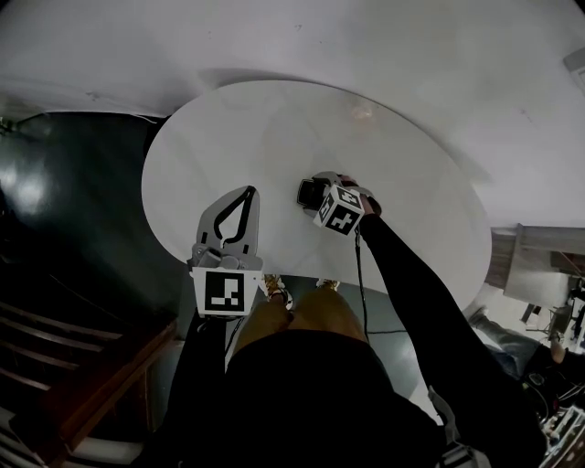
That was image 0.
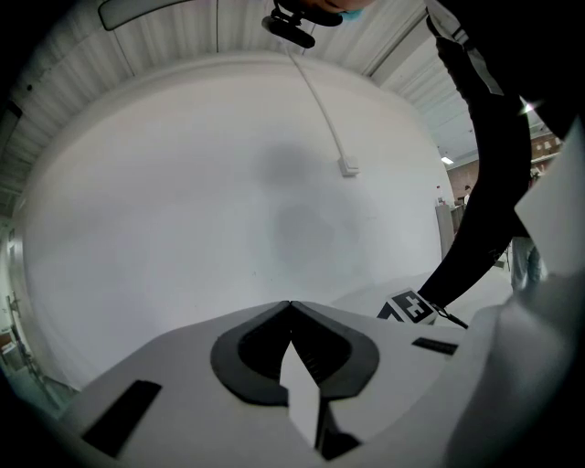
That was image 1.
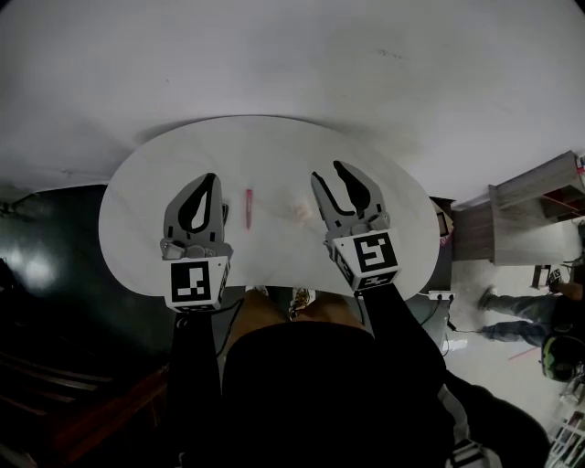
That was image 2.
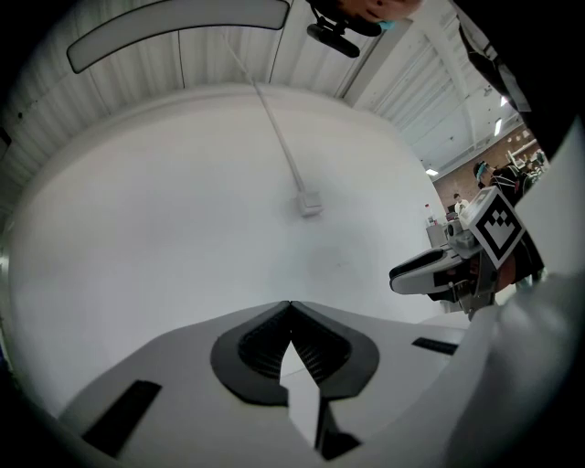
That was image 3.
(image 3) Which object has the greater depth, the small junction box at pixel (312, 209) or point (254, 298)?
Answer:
It would be the small junction box at pixel (312, 209).
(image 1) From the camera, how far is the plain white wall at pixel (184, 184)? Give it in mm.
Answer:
Depth: 425 millimetres.
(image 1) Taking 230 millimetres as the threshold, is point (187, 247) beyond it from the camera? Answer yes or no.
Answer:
Yes
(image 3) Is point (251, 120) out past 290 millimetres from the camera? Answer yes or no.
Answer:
Yes
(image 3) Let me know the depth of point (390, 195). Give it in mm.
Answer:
That's 758 millimetres.
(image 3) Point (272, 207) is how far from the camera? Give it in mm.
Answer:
About 502 millimetres.
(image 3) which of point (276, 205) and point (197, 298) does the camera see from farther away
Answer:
Point (276, 205) is further away.
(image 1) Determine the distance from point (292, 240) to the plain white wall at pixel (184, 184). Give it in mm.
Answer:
Close to 464 millimetres.
